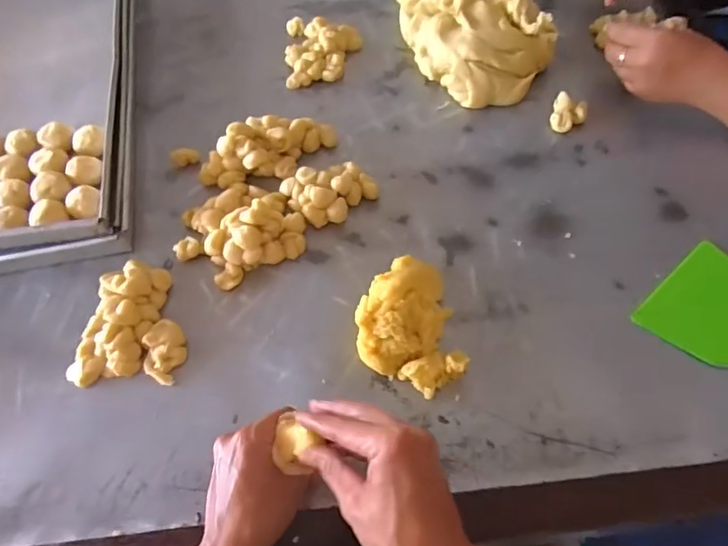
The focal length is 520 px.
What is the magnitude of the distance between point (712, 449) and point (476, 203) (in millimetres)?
313

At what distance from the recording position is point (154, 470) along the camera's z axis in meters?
0.44

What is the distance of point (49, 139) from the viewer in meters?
0.57

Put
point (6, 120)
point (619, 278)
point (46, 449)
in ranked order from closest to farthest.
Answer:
1. point (46, 449)
2. point (619, 278)
3. point (6, 120)

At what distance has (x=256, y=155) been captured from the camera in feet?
1.87

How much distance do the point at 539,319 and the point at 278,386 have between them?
0.25m

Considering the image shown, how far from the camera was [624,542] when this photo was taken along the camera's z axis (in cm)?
106.1

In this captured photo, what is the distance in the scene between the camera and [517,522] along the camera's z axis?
1.360 ft

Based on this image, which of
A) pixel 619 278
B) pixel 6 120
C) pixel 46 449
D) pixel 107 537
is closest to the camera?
pixel 107 537

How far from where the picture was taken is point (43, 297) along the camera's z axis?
20.71 inches

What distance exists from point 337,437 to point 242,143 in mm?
354

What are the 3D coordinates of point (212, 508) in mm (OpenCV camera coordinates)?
(-111, 172, 372)

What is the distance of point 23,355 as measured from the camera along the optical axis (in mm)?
501

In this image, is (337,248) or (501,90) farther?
(501,90)

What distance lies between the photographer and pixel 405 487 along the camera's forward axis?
0.30m

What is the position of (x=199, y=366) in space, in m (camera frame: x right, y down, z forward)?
(-0.155, 0.089, 0.484)

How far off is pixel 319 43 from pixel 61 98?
1.052 feet

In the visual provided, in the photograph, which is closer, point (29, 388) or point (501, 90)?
point (29, 388)

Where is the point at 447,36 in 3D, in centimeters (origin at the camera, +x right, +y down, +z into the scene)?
(10.0, -28.2, 64.0)

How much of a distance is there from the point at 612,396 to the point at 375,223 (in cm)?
28.3

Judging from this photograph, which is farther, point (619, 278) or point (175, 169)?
point (175, 169)

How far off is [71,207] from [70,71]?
0.22m

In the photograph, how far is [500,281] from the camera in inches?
20.67
